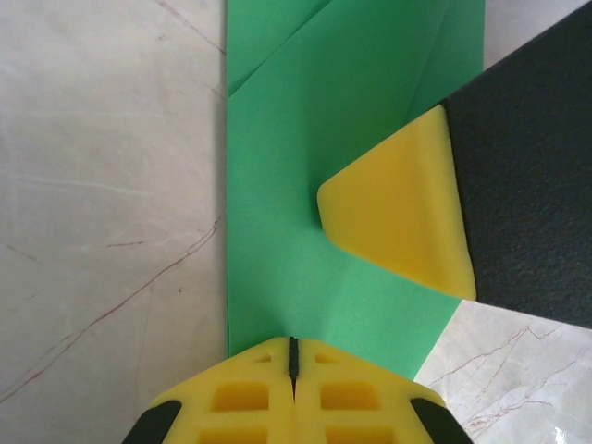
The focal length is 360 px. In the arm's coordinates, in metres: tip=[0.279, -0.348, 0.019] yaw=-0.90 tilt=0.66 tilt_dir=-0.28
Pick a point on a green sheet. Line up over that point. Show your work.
Green sheet: at (366, 65)
Spot straight below the gripper: (286, 355)
Offset right in the picture: about 0.025 m
Offset up in the picture: about 0.077 m
Picture right, in the arm's axes = (cos(yaw), sin(yaw)) = (cos(-0.90), sin(-0.90)) = (0.622, -0.783)
Picture up, in the arm's axes = (-sin(yaw), cos(yaw)) = (0.783, 0.622)
Move = offset right * picture right + offset up * picture up = 0.025 * (0.622, -0.783) + 0.077 * (0.783, 0.622) = (0.076, 0.028) m
Goal = tip + move = (0.279, -0.348) + (0.076, 0.028) = (0.355, -0.320) m
Distance to move = sqrt(0.076^2 + 0.028^2) = 0.081 m
Lined up before the move (within 0.02 m)? 0.081 >= 0.02, so no
